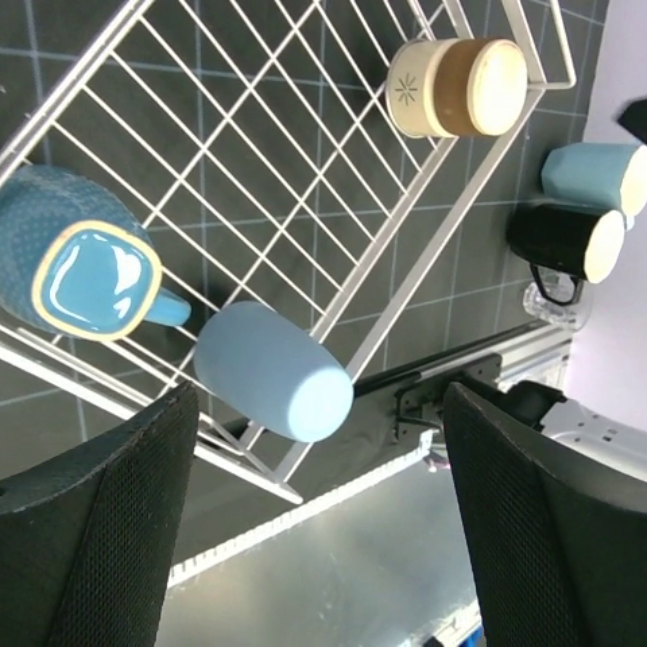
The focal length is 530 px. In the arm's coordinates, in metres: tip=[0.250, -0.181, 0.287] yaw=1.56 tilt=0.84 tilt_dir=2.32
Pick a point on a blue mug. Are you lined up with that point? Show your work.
Blue mug: at (58, 252)
Spot straight below the gripper: (151, 296)
Error right in the picture: about -0.035 m
Error up in the picture: about 0.025 m
Picture right, in the arm's axes = (cos(yaw), sin(yaw)) = (cos(1.56), sin(1.56)) = (0.011, 1.000)
Picture up, in the arm's axes = (-sin(yaw), cos(yaw)) = (-1.000, 0.011)
Move = error right * picture right + error up * picture up = -0.035 * (0.011, 1.000) + 0.025 * (-1.000, 0.011) = (-0.025, -0.035) m
Target = tip + move = (0.250, -0.181) + (-0.025, -0.035) = (0.225, -0.216) m
Length of the move = sqrt((-0.025)^2 + (-0.035)^2) = 0.043 m
Lined up (within 0.02 m)? 0.043 >= 0.02, so no
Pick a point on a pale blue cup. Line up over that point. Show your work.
Pale blue cup: at (256, 360)
Spot straight below the gripper: (151, 296)
Error right in the picture: about 0.079 m
Error up in the picture: about -0.066 m
Picture right, in the arm's axes = (cos(yaw), sin(yaw)) = (cos(1.56), sin(1.56)) = (0.011, 1.000)
Picture up, in the arm's axes = (-sin(yaw), cos(yaw)) = (-1.000, 0.011)
Move = error right * picture right + error up * picture up = 0.079 * (0.011, 1.000) + (-0.066) * (-1.000, 0.011) = (0.067, 0.078) m
Target = tip + move = (0.250, -0.181) + (0.067, 0.078) = (0.317, -0.103) m
Length of the move = sqrt(0.067^2 + 0.078^2) = 0.103 m
Lined up to begin with (within 0.02 m)? 0.103 >= 0.02, so no
